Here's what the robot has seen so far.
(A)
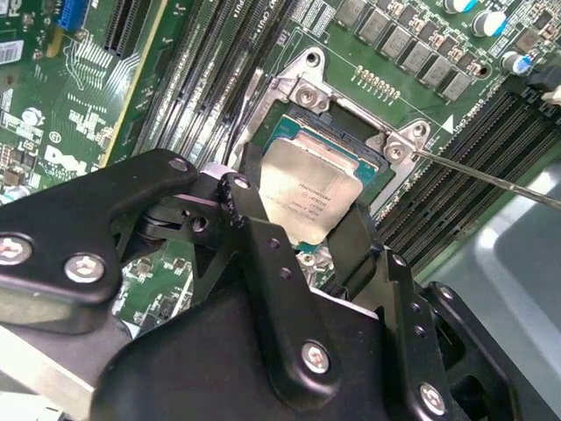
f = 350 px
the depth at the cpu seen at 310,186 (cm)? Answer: about 15.0cm
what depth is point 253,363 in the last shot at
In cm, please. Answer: about 6.5cm
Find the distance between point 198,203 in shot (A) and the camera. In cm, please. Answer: about 10.6cm
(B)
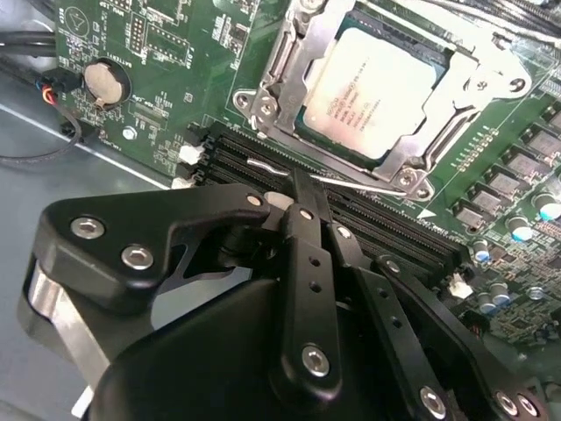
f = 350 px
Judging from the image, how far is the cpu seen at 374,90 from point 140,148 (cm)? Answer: about 13.0cm
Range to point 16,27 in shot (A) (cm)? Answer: about 10.5cm
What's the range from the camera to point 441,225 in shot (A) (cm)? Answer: about 17.6cm
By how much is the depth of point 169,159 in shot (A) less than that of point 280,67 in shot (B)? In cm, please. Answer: 3.3cm
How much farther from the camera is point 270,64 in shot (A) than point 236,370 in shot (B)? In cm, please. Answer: 7.6cm
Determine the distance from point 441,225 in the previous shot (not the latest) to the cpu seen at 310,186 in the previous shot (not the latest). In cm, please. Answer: about 7.6cm
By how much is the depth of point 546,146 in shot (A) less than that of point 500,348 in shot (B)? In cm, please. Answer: 5.4cm
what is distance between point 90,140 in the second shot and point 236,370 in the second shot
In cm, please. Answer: about 17.7cm
